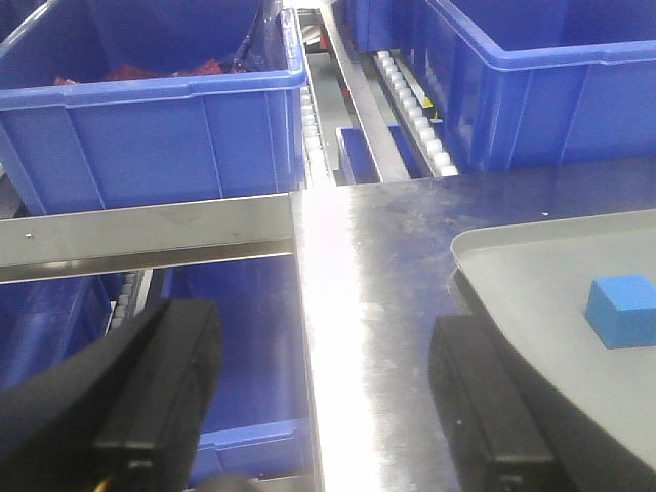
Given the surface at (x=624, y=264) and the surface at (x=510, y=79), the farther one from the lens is the surface at (x=510, y=79).
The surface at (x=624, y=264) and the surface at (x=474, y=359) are 41.0 centimetres apart.
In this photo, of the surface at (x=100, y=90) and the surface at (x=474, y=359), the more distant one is the surface at (x=100, y=90).
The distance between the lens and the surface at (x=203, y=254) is 64.7 centimetres.
